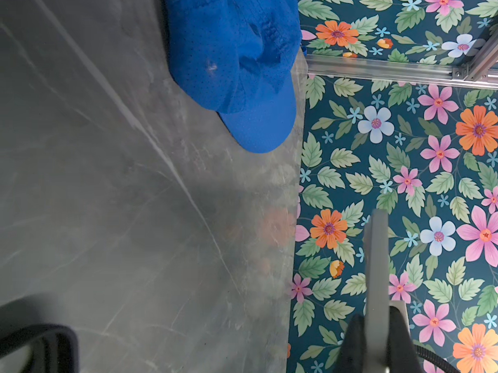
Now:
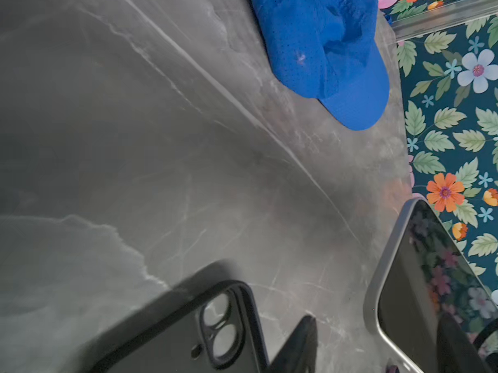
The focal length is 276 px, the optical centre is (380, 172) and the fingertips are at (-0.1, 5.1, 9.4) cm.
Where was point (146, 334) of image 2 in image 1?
out of view
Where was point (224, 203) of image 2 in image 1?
[61, 216]
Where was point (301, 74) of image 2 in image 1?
[206, 83]
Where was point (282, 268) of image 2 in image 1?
[126, 307]
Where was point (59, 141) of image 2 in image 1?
out of view
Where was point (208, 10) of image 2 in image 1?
out of view
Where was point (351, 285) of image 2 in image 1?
[211, 327]
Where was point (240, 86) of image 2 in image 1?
[123, 76]
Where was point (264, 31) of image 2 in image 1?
[172, 26]
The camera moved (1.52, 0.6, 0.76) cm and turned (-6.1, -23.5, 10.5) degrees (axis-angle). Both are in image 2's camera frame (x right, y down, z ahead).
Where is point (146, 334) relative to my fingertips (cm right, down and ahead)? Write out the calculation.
Match in image 1: out of view, so can't triangulate
Depth ≈ 11.8 cm
Right of the camera ≈ -10.0 cm
Down from the camera ≈ 6.5 cm
Offset = (right, down, depth) − fingertips = (-10.0, 6.5, 11.8) − (-0.1, 5.1, 9.4) = (-9.9, 1.4, 2.4) cm
Between the fingers? no
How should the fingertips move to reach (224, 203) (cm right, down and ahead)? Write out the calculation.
Match in image 1: (61, 216)
Lens distortion: small
With the camera's turn undone = (61, 216) rotated by (6.1, 23.5, -10.5) degrees = (256, 211)
Shift in x = 256 − 224 = 32 px
Pixels from centre = 256 − 380 = -124 px
Depth = (focal length × move right − pixels from centre × move ahead) ÷ shift = (276 × 1.52 − (-124) × 0.76) ÷ 32 = (419.52 − (-94.24)) ÷ 32 = 513.76 ÷ 32 = 16.1 cm
Right of the camera = (x − centre x) × depth ÷ focal length = (224 − 380) × 16.1 ÷ 276 = -9.1 cm
Down from the camera = (y − centre y) × depth ÷ focal length = (203 − 172) × 16.1 ÷ 276 = 1.8 cm
Offset = (right, down, depth) − fingertips = (-9.1, 1.8, 16.1) − (-0.1, 5.1, 9.4) = (-9.0, -3.3, 6.7) cm
Between the fingers? no
